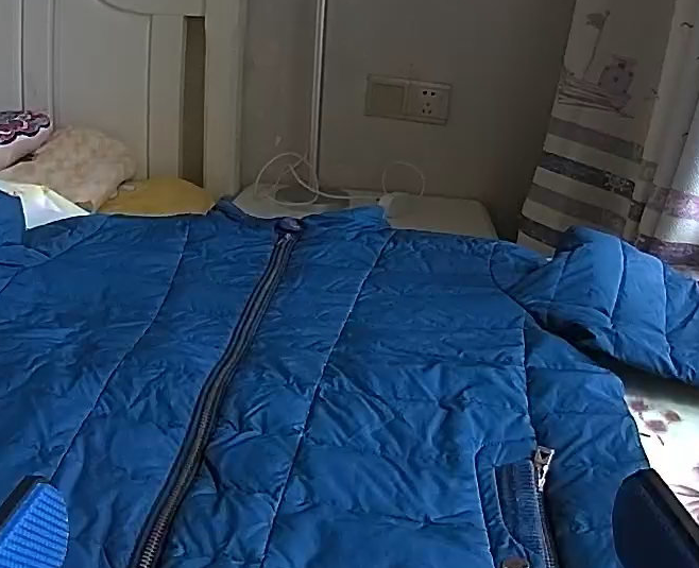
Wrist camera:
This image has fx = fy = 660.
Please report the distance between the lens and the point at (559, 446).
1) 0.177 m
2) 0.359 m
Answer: 2) 0.359 m
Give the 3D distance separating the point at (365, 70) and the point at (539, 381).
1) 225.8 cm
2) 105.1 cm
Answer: 2) 105.1 cm
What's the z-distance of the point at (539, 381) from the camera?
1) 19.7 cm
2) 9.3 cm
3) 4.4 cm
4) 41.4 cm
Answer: 4) 41.4 cm
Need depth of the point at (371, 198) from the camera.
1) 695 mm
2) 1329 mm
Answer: 2) 1329 mm
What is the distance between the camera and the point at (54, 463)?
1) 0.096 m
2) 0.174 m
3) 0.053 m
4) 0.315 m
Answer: 4) 0.315 m
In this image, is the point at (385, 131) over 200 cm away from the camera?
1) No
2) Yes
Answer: 1) No
